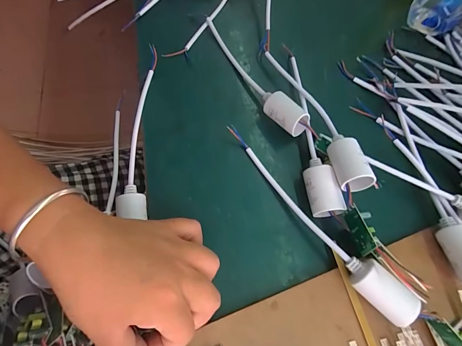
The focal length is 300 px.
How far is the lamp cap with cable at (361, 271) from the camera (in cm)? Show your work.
Endpoints: (228, 130), (421, 306)
Real size ≈ 23.1 cm
Apparent size = √((421 − 228)² + (306 − 130)²) = 261 px
Distance = focal length × real size ÷ apparent size = 300 × 23.1 ÷ 261 = 26.6 cm
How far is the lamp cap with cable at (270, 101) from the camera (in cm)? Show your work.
Endpoints: (207, 24), (309, 124)
Real size ≈ 15.9 cm
Apparent size = √((309 − 207)² + (124 − 24)²) = 143 px
Distance = focal length × real size ÷ apparent size = 300 × 15.9 ÷ 143 = 33.4 cm
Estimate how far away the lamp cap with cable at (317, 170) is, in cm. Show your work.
Endpoints: (289, 51), (331, 216)
Real size ≈ 17.9 cm
Apparent size = √((331 − 289)² + (216 − 51)²) = 170 px
Distance = focal length × real size ÷ apparent size = 300 × 17.9 ÷ 170 = 31.6 cm
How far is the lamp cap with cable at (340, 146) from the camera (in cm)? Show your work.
Endpoints: (271, 54), (351, 192)
Real size ≈ 16.2 cm
Apparent size = √((351 − 271)² + (192 − 54)²) = 160 px
Distance = focal length × real size ÷ apparent size = 300 × 16.2 ÷ 160 = 30.4 cm
